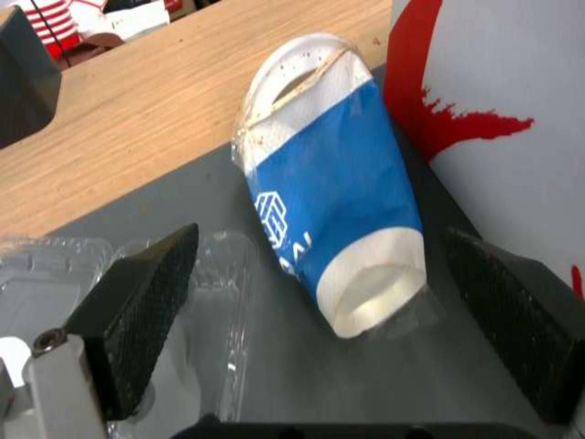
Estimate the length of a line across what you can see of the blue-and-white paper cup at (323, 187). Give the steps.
Real size: about 8.8 cm
Opposite edges: (258, 216), (401, 154)
Size in pixels = sqrt((401 - 258)^2 + (216 - 154)^2) = 156 px
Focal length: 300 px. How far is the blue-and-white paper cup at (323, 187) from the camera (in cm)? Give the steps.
Depth = focal length * real size / size in pixels = 300 * 8.8 / 156 = 16.9 cm
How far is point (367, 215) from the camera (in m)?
0.151
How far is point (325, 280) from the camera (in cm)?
14.6
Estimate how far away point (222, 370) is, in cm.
17.8
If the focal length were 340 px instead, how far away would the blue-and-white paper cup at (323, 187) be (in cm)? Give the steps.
Depth = focal length * real size / size in pixels = 340 * 8.8 / 156 = 19.2 cm
